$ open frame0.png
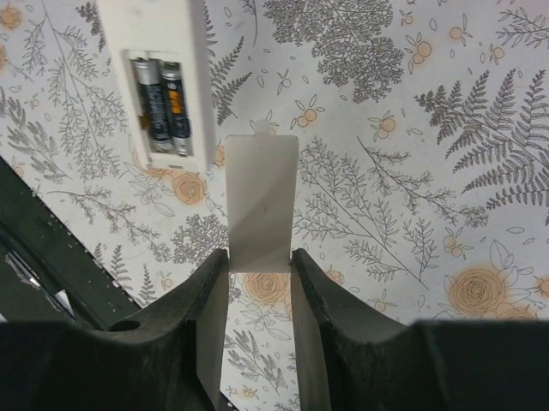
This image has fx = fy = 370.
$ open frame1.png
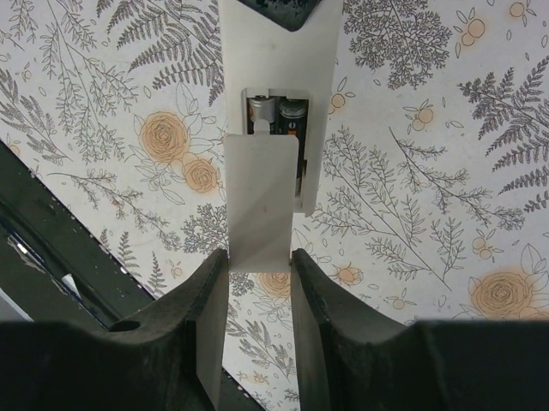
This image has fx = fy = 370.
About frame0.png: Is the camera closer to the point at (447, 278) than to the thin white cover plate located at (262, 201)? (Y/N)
N
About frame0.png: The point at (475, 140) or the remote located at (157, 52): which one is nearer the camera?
The remote located at (157, 52)
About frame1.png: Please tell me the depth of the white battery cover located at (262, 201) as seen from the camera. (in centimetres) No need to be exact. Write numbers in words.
Thirteen centimetres
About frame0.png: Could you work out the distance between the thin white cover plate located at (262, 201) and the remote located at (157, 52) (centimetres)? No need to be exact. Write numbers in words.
Seven centimetres
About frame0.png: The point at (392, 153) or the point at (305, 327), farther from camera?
The point at (392, 153)
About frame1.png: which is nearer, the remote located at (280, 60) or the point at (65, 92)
The remote located at (280, 60)
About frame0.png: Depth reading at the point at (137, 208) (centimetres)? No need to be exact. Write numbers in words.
Thirty-three centimetres
